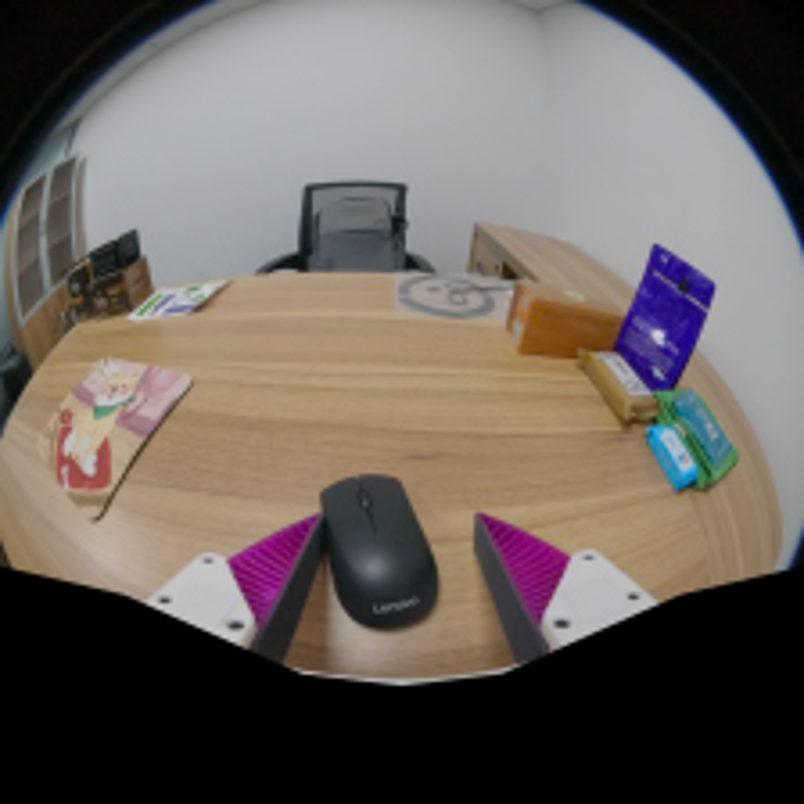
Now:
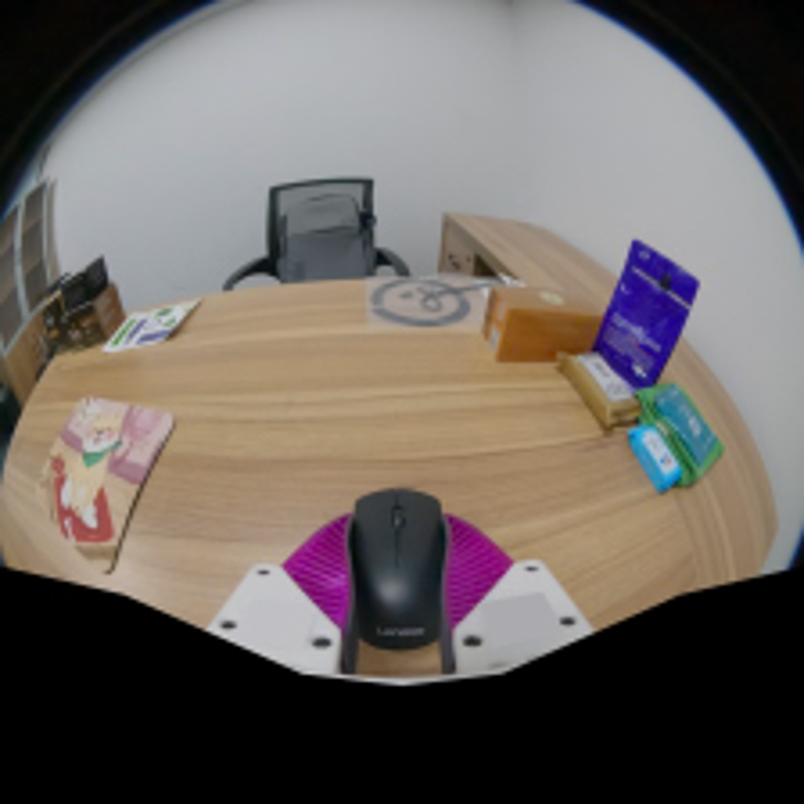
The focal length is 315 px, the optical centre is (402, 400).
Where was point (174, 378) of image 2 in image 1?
[196, 345]
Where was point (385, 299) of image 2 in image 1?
[413, 291]
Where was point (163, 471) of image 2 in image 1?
[172, 426]
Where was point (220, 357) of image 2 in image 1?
[245, 329]
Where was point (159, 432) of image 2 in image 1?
[175, 390]
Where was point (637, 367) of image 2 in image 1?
[656, 370]
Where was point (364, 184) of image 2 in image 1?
[397, 189]
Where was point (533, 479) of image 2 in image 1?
[549, 463]
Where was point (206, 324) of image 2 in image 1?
[234, 301]
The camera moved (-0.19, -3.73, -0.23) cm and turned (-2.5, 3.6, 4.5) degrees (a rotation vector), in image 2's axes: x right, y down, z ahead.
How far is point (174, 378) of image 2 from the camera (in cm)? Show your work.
Match in image 1: (196, 345)
Lens distortion: too large to triangulate
Estimated depth ≈ 33.0 cm
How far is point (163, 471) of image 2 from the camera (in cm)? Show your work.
Match in image 1: (172, 426)
Lens distortion: too large to triangulate
Estimated depth ≈ 23.4 cm
